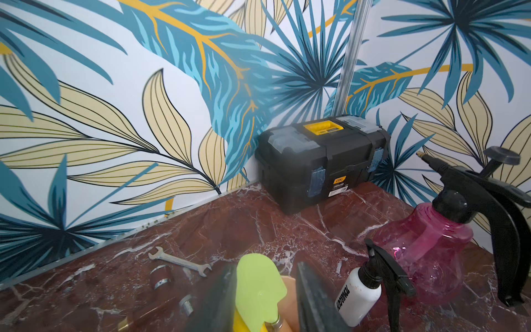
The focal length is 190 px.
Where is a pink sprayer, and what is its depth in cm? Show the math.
Location: (424, 240)
Edge pixels: (451, 166), (451, 298)
Size in the image = 298 - 166 = 132 px
Actual size ≈ 23.0 cm
Depth = focal length * actual size / size in the image = 190 * 23.0 / 132 = 33.1 cm
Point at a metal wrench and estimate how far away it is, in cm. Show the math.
Location: (161, 255)
Edge pixels: (155, 253), (205, 269)
Size in the image = sqrt((205 - 155)^2 + (269 - 253)^2) = 52 px
Actual size ≈ 12.2 cm
Depth = focal length * actual size / size in the image = 190 * 12.2 / 52 = 44.6 cm
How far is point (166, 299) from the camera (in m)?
0.337
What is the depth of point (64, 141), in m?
0.342
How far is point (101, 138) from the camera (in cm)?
37.2
